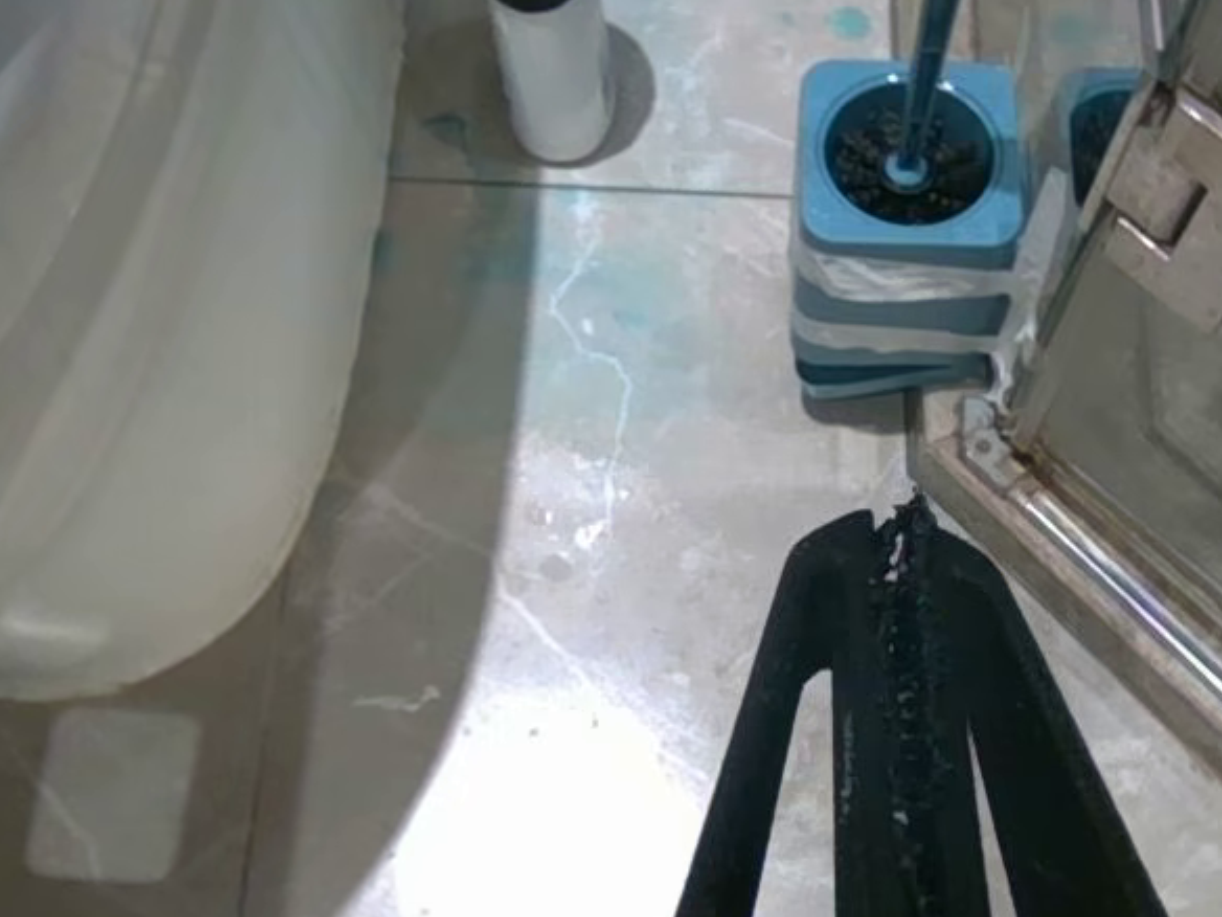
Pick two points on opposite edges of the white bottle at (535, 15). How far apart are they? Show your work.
Real span ≈ 5.5 cm
Edge pixels: (492, 21), (602, 6)
Span in the image = sqrt((602 - 492)^2 + (21 - 6)^2) = 111 px
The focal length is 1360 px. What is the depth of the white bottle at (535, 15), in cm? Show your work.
Distance from the camera = focal length * real span / span in the image = 1360 * 5.5 / 111 = 67.4 cm
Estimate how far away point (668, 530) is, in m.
0.71
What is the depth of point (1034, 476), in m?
0.67
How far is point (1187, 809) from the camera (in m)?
0.66
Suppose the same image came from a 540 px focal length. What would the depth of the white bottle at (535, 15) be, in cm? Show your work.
Distance from the camera = focal length * real span / span in the image = 540 * 5.5 / 111 = 26.8 cm
